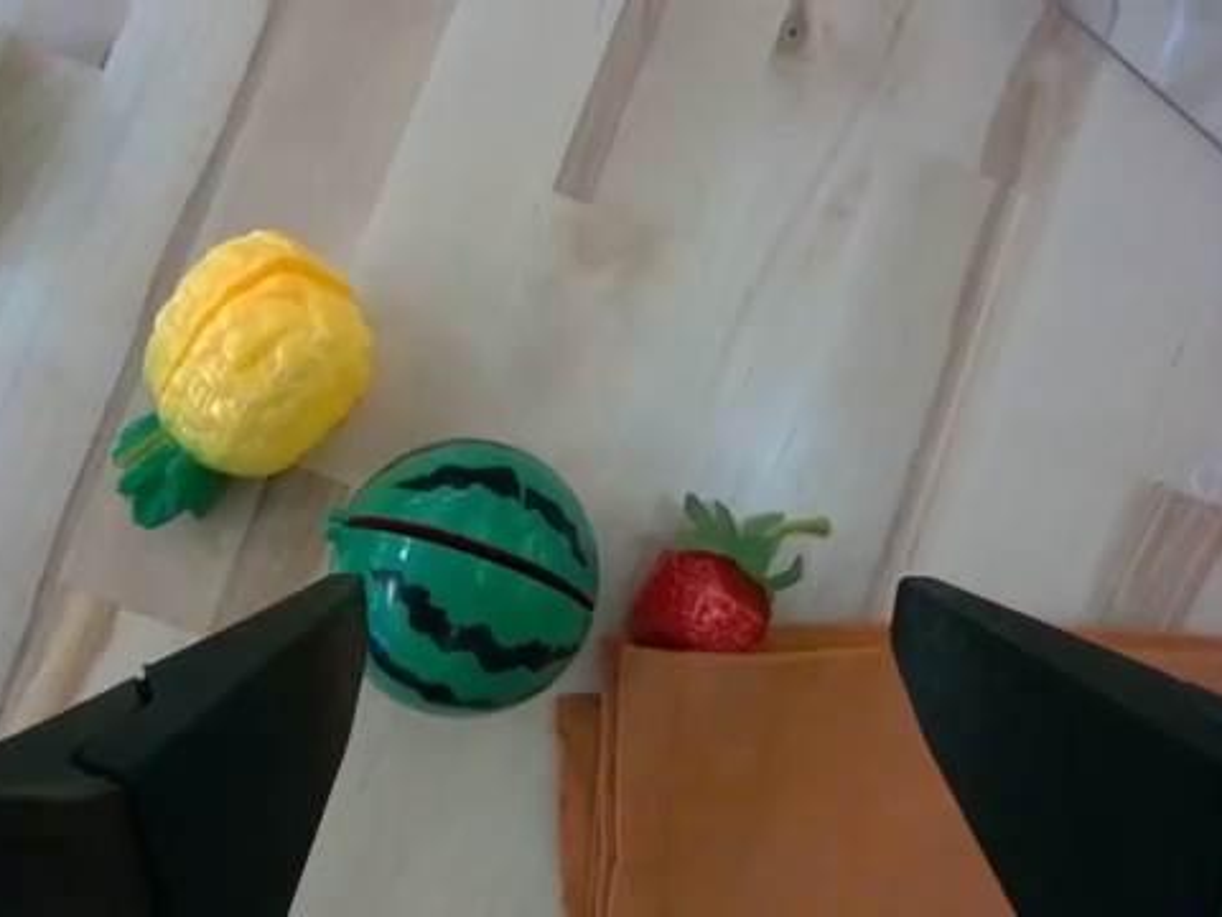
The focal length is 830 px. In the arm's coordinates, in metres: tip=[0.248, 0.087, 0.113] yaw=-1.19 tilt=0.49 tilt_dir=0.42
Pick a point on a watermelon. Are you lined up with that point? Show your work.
Watermelon: at (472, 574)
Spot straight below the gripper: (607, 594)
Gap right in the picture ≈ -0.029 m
Gap up in the picture ≈ 0.005 m
Picture right, in the arm's axes = (cos(yaw), sin(yaw)) = (cos(-1.19), sin(-1.19)) = (0.372, -0.928)
Picture up, in the arm's axes = (-sin(yaw), cos(yaw)) = (0.928, 0.372)
Move = gap right × picture right + gap up × picture up = -0.029 × (0.372, -0.928) + 0.005 × (0.928, 0.372) = (-0.006, 0.029) m
Target = tip + move = (0.248, 0.087) + (-0.006, 0.029) = (0.242, 0.116) m
Distance to move = √((-0.006)² + 0.029²) = 0.030 m
Lined up (within 0.02 m)? 0.030 ≥ 0.02, so no
